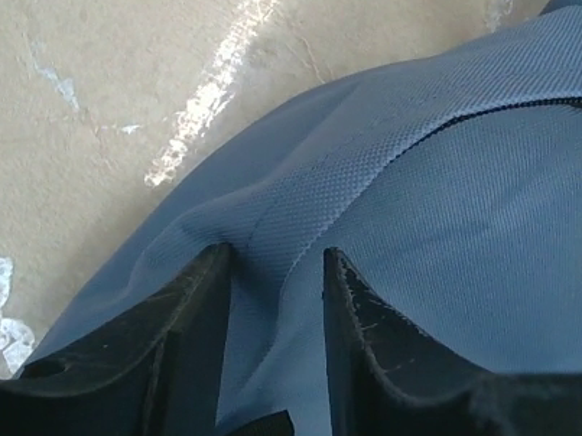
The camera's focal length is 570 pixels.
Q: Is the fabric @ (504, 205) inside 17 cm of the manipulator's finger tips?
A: yes
